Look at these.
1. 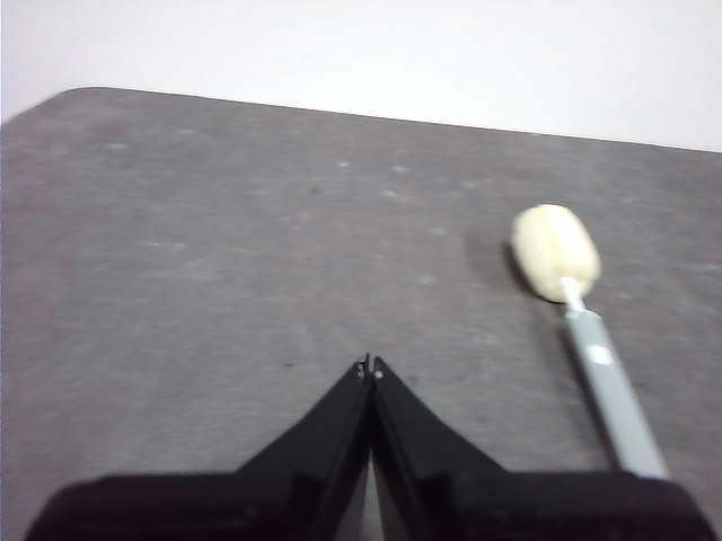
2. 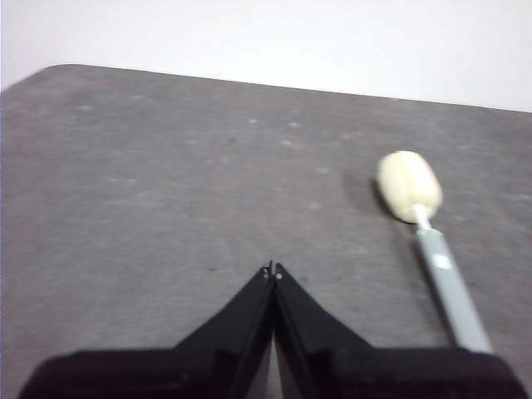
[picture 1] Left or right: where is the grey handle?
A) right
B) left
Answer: A
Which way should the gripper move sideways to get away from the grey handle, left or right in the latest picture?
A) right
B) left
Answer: B
